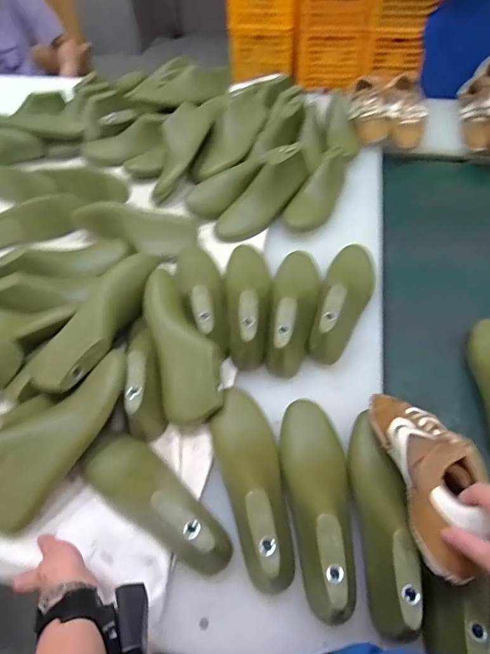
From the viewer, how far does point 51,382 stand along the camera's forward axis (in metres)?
0.564

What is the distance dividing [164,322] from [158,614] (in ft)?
1.185

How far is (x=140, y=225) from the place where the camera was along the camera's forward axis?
816mm

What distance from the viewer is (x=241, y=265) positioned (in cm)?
75.8

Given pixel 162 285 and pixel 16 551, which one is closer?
pixel 16 551

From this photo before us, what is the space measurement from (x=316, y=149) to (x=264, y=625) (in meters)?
0.924

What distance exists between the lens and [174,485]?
20.98 inches

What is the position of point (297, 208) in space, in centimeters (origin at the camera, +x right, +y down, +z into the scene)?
(11.0, -24.5, 88.4)

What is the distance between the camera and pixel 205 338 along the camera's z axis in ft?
2.009

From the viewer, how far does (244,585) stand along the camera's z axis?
49.7 centimetres

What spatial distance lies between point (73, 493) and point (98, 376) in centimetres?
16.0

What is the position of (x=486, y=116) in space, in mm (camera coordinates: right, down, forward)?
(575, -501, 1014)

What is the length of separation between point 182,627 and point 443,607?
279 millimetres

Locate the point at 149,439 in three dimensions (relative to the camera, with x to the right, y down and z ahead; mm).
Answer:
(-134, 158, 599)

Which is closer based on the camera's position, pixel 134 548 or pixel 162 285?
pixel 134 548

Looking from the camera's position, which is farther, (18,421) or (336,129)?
(336,129)

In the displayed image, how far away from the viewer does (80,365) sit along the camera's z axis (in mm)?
577

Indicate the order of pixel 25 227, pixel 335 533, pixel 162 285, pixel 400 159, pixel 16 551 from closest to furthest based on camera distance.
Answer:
pixel 335 533
pixel 16 551
pixel 162 285
pixel 25 227
pixel 400 159

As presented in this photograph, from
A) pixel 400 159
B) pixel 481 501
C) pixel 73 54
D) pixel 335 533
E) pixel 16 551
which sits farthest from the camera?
pixel 73 54

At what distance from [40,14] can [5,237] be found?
138.7 centimetres

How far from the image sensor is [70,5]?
192.7 centimetres

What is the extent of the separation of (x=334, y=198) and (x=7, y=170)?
2.374 ft

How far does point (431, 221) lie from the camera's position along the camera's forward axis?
2.994ft
